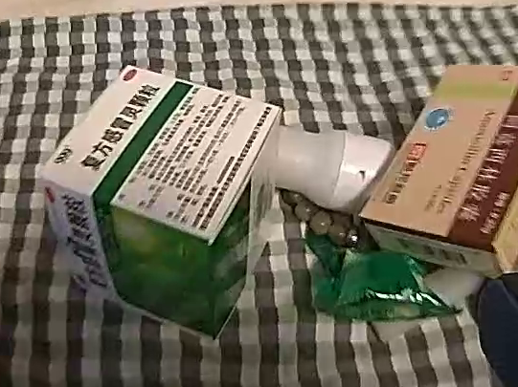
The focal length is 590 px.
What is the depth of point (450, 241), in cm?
22.8
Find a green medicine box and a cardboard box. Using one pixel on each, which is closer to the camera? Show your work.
Green medicine box: pixel (159, 197), depth ≈ 21.6 cm
Cardboard box: pixel (461, 193), depth ≈ 24.0 cm
Compare the depths: 21.6 < 24.0
Answer: green medicine box
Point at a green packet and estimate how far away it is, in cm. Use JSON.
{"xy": [350, 283], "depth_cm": 25.9}
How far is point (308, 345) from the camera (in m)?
0.26
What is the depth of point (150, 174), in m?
0.22
